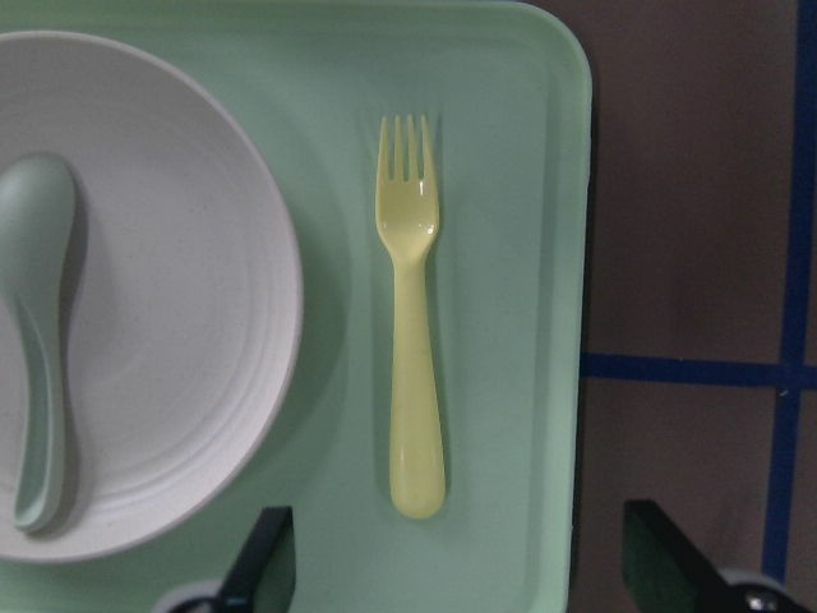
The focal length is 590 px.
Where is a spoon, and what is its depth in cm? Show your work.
Location: (38, 203)
Edge pixels: (37, 153), (37, 529)
Span in the image = 529 − 153 = 376 px
Real span ≈ 14.9 cm
Depth = focal length × real span / span in the image = 590 × 14.9 / 376 = 23.4 cm
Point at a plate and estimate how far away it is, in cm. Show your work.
Location: (183, 309)
Edge pixels: (151, 56), (151, 537)
Span in the image = 537 − 56 = 481 px
Real span ≈ 17.7 cm
Depth = focal length × real span / span in the image = 590 × 17.7 / 481 = 21.7 cm
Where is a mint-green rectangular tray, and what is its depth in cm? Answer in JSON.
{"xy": [308, 75], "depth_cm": 24.4}
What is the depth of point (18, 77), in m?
0.230
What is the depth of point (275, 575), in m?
0.128
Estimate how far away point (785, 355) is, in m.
0.238
